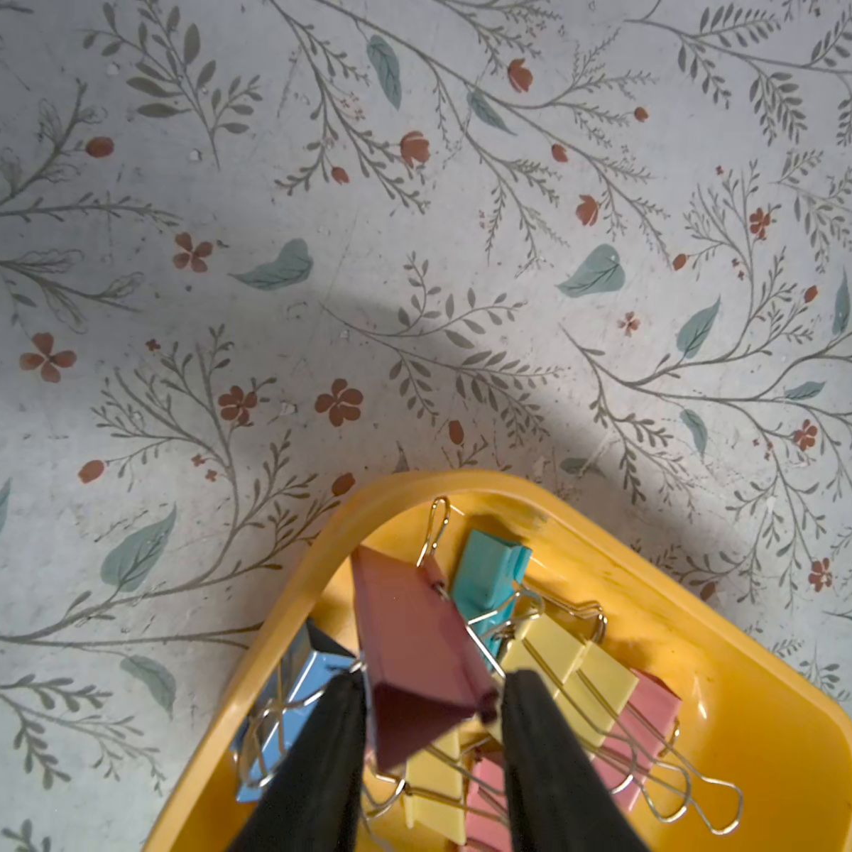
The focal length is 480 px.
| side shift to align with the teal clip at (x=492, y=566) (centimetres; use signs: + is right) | 2.5 |
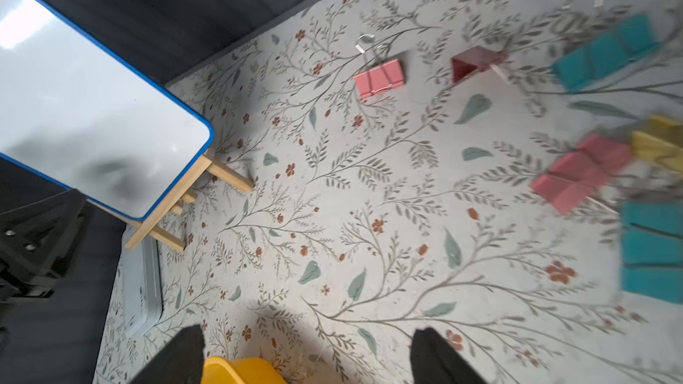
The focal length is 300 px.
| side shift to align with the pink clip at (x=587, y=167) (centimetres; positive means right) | 17.6 |
